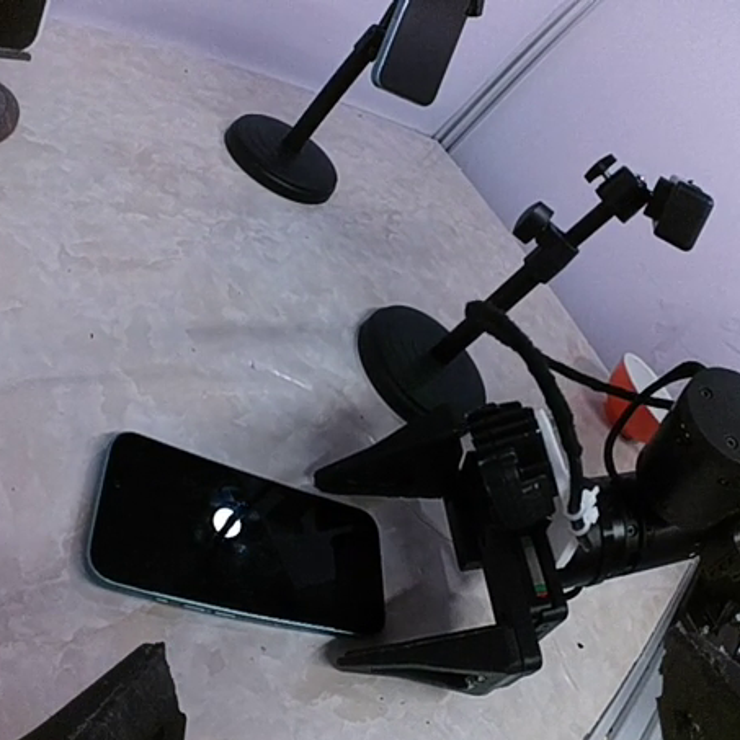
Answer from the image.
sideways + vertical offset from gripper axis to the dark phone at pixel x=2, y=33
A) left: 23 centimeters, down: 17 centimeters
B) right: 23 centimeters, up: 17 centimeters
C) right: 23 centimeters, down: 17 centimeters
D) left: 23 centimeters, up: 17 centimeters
D
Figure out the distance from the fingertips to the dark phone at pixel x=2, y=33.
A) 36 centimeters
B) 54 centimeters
A
